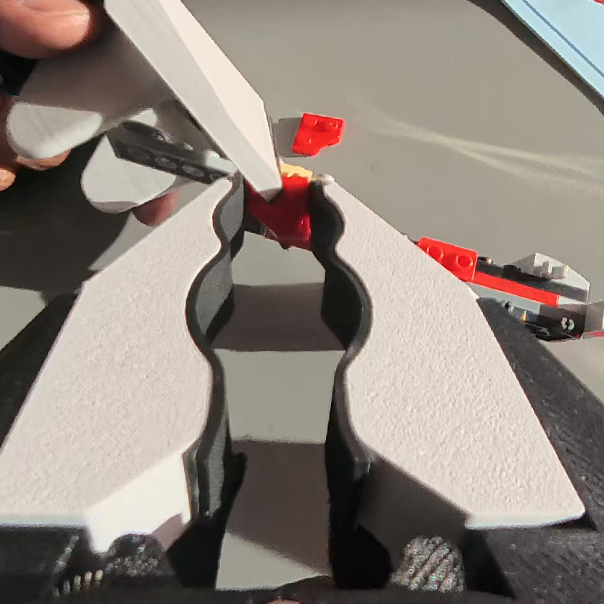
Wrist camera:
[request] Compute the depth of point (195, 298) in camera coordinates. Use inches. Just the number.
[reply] 3.8
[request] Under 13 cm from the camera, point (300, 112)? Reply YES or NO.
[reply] NO
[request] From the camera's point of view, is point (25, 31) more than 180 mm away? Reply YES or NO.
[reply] NO
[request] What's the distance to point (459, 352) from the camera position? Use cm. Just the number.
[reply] 8.8
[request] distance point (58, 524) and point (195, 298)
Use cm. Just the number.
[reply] 4.1
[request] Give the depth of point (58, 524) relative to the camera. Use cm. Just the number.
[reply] 6.5
